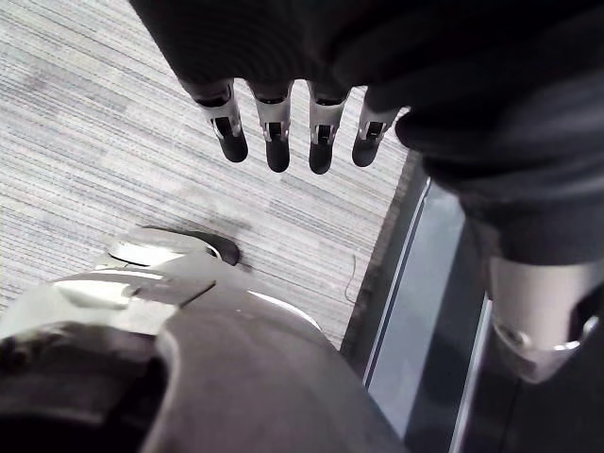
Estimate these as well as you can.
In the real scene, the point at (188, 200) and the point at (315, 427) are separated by 54.4 centimeters, point to point.
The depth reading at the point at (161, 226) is 54.2 centimeters.
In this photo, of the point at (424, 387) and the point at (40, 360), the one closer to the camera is the point at (40, 360).
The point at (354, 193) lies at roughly 64.3 centimeters from the camera.
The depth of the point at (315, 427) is 7.9 centimeters.
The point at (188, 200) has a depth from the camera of 55.4 centimeters.
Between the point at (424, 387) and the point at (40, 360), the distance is 59.3 centimeters.
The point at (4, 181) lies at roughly 48.5 centimeters from the camera.
